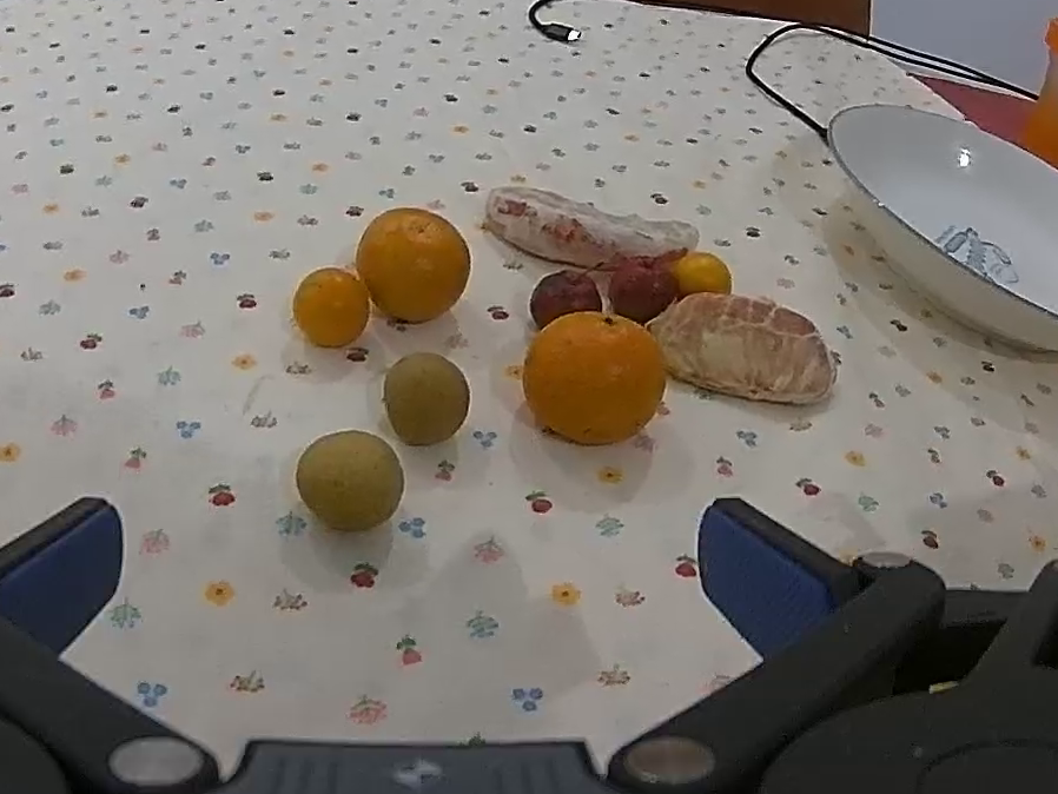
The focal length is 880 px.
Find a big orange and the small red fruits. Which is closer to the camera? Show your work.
Big orange: pixel (593, 375), depth ≈ 25.4 cm
Small red fruits: pixel (641, 291), depth ≈ 31.8 cm
Compare the depths: 25.4 < 31.8
Closer to the camera: big orange
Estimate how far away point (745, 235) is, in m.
0.380
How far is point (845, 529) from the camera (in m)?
0.245
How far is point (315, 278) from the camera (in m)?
0.287
